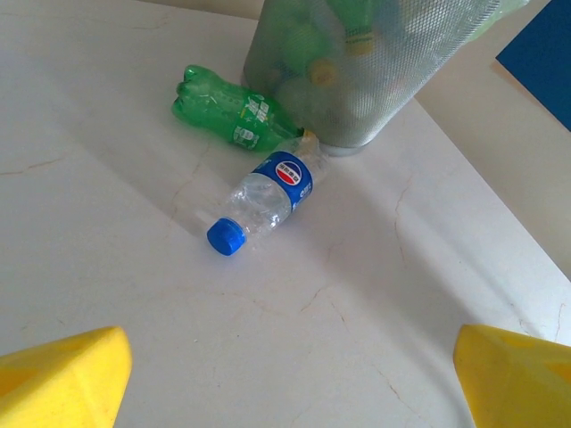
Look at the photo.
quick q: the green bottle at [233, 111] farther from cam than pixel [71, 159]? Yes
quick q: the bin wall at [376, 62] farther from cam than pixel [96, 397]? Yes
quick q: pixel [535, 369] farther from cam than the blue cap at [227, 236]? No
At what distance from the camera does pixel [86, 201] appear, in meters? 0.294 m
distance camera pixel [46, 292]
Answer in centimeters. 24.4 cm
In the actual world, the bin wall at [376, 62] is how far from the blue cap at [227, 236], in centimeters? 23.4 cm
